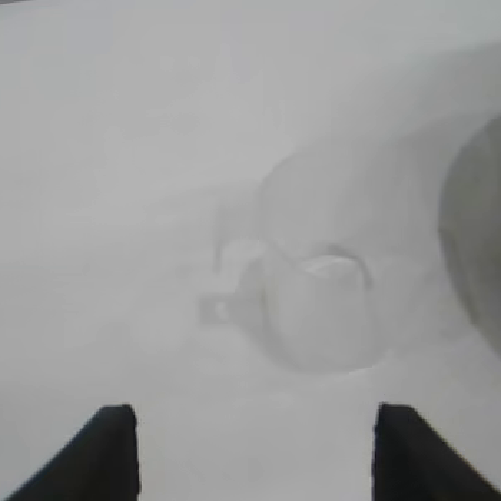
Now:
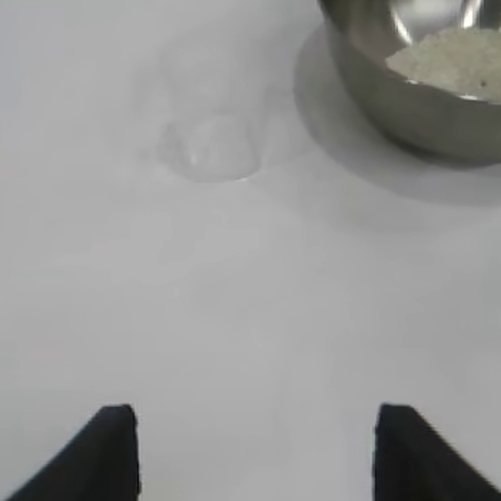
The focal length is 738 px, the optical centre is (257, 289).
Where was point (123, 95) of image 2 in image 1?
[194, 207]
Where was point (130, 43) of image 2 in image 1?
[214, 127]
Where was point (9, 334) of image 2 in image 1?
out of view
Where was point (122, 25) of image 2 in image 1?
[205, 97]
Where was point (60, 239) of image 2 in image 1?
hidden
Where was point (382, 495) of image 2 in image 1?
on the gripper
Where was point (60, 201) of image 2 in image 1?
[79, 376]
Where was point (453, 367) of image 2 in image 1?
out of view
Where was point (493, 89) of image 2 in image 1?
out of view
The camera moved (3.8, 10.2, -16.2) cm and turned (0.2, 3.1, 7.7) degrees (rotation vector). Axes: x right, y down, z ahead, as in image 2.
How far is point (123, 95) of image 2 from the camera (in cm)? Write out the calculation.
Same point in image 1: (194, 207)
Lens distortion: small
With the camera's turn undone = (194, 207) rotated by (-0.2, -3.1, -7.7) degrees = (143, 221)
Shift in y = 221 - 95 = 126 px
Pixels from centre = 221 - 289 = -68 px
Depth = (focal length * move down - pixels from centre * move ahead) / shift = (738 * 10.2 - (-68) * (-16.2)) / 126 = (7527.6 - 1101.6) / 126 = 6426 / 126 = 51.0 cm
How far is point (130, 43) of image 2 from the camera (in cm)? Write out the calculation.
Same point in image 1: (214, 127)
Lens distortion: small
With the camera's turn undone = (214, 127) rotated by (-0.2, -3.1, -7.7) degrees = (153, 139)
Shift in y = 139 - 43 = 96 px
Pixels from centre = 139 - 289 = -150 px
Depth = (focal length * move down - pixels from centre * move ahead) / shift = (738 * 10.2 - (-150) * (-16.2)) / 96 = (7527.6 - 2430) / 96 = 5097.6 / 96 = 53.1 cm
